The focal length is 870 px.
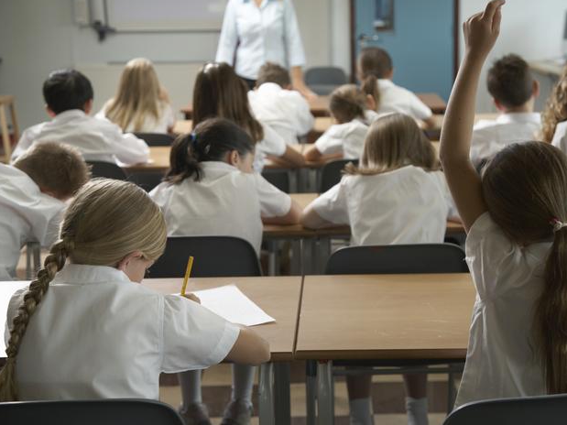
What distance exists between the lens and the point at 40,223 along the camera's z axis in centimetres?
281

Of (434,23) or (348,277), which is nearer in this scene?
(348,277)

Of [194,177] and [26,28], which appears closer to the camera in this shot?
[194,177]

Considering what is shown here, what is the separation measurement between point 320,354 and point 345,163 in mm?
2220

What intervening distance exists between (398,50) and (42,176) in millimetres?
6566

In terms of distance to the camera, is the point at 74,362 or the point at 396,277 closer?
the point at 74,362

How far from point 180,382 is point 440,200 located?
41.9 inches

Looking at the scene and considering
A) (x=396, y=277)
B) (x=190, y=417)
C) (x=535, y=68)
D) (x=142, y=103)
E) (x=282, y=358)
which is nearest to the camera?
(x=282, y=358)

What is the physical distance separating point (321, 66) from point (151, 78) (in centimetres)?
378

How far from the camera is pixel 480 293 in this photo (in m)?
1.77

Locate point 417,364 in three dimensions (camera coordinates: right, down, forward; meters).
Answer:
(0.39, 0.44, 2.52)

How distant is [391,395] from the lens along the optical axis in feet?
10.4

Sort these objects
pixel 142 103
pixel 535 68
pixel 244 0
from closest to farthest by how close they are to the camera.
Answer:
pixel 142 103 < pixel 244 0 < pixel 535 68

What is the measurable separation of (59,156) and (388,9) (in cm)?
651

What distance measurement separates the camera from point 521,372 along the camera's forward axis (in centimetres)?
174

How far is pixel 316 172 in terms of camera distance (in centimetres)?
451

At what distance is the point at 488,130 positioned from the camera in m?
4.13

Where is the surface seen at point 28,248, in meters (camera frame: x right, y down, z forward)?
(-0.99, 0.14, 3.37)

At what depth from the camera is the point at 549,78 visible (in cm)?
833

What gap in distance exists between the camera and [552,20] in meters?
8.79

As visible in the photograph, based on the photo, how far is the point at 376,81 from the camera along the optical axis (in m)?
5.22

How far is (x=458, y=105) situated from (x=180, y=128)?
3.72 m

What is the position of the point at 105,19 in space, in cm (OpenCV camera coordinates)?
(-176, -191, 857)
